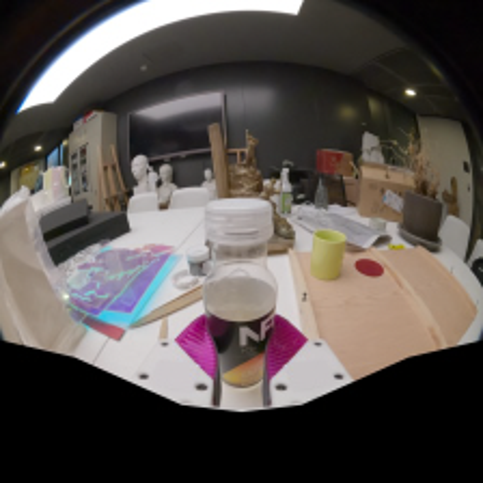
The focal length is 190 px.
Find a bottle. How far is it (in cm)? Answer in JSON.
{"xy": [238, 290], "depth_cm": 9.6}
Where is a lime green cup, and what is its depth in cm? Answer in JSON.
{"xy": [328, 244], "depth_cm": 35.9}
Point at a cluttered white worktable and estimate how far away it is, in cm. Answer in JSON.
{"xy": [180, 229], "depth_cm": 78.7}
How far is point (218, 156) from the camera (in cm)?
53.7
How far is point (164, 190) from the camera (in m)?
2.259
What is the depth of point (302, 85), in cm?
186.3
